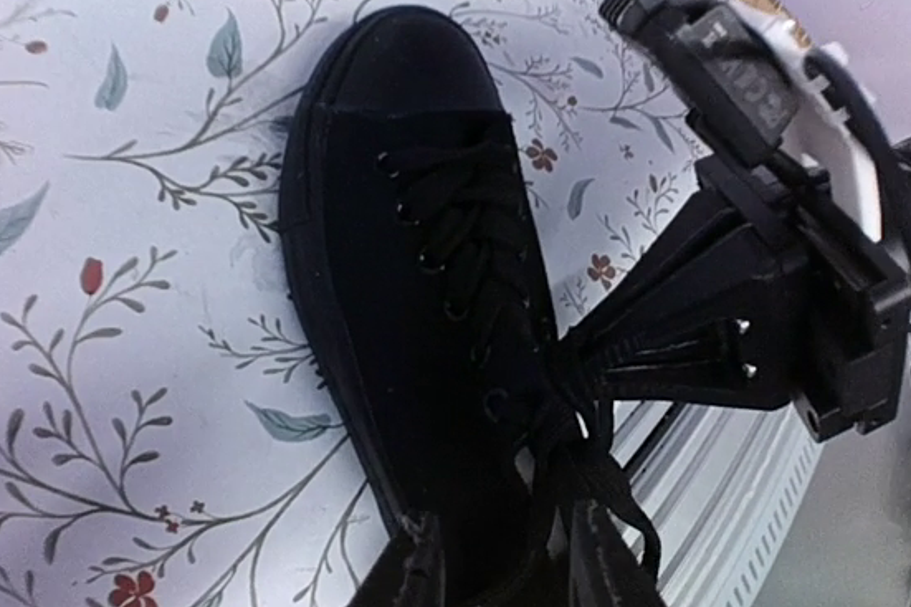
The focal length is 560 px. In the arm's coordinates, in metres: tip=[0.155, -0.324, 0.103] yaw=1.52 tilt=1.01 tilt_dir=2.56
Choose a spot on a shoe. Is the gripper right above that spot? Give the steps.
Shoe: at (417, 277)
Going straight down, the gripper lands at: (322, 491)
Offset right in the image ≈ 0.012 m
Offset up in the image ≈ 0.067 m
Image right, in the arm's axes = (cos(yaw), sin(yaw)) = (cos(1.52), sin(1.52)) = (0.051, 0.999)
Image up, in the arm's axes = (-sin(yaw), cos(yaw)) = (-0.999, 0.051)
Move = offset right × image right + offset up × image up = 0.012 × (0.051, 0.999) + 0.067 × (-0.999, 0.051) = (-0.066, 0.015) m
Goal = tip + move = (0.155, -0.324) + (-0.066, 0.015) = (0.089, -0.309) m
Length of the move = √((-0.066)² + 0.015²) = 0.068 m
Lined up (within 0.02 m)? 0.068 ≥ 0.02, so no
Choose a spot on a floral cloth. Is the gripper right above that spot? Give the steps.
Floral cloth: at (177, 500)
Going straight down, the gripper lands at: (322, 491)
Offset right in the image ≈ -0.047 m
Offset up in the image ≈ -0.005 m
Image right, in the arm's axes = (cos(yaw), sin(yaw)) = (cos(1.52), sin(1.52)) = (0.051, 0.999)
Image up, in the arm's axes = (-sin(yaw), cos(yaw)) = (-0.999, 0.051)
Move = offset right × image right + offset up × image up = -0.047 × (0.051, 0.999) + (-0.005) × (-0.999, 0.051) = (0.003, -0.047) m
Goal = tip + move = (0.155, -0.324) + (0.003, -0.047) = (0.158, -0.371) m
Length of the move = √(0.003² + (-0.047)²) = 0.047 m
Lined up (within 0.02 m)? 0.047 ≥ 0.02, so no
